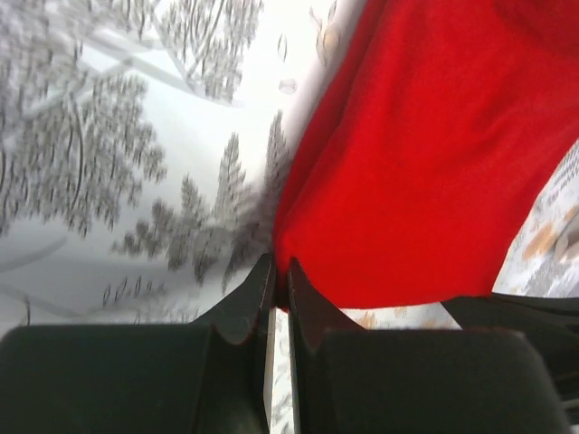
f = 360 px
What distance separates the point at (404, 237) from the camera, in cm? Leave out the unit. 18.7
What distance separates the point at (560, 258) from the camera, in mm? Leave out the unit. 398
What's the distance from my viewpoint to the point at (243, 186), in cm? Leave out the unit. 12.9
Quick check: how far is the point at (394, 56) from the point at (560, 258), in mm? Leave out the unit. 399
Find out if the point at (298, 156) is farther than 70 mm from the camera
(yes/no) Yes
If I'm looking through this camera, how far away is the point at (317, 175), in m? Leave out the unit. 0.136
